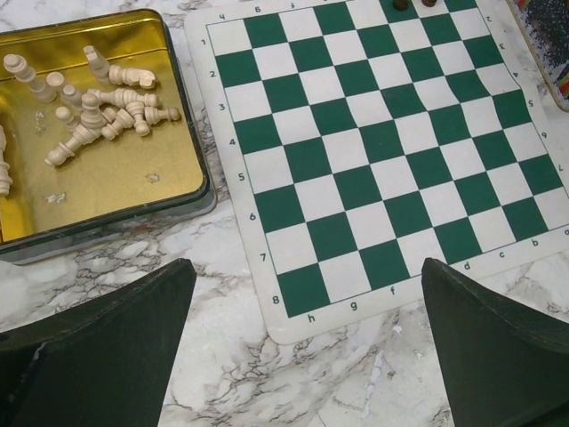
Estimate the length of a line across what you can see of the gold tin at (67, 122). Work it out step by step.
True size ~ 18.4 cm
Edge pixels: (52, 25), (88, 244)
Size in the image = sqrt((88 - 52)**2 + (244 - 25)**2) = 222 px
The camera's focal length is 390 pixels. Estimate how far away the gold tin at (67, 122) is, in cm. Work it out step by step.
Depth = focal length * true size / size in the image = 390 * 18.4 / 222 = 32.3 cm
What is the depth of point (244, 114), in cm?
36.1
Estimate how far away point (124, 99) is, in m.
0.333
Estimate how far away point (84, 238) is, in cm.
29.4
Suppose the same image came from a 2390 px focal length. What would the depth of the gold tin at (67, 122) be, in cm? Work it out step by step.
Depth = focal length * true size / size in the image = 2390 * 18.4 / 222 = 198.1 cm
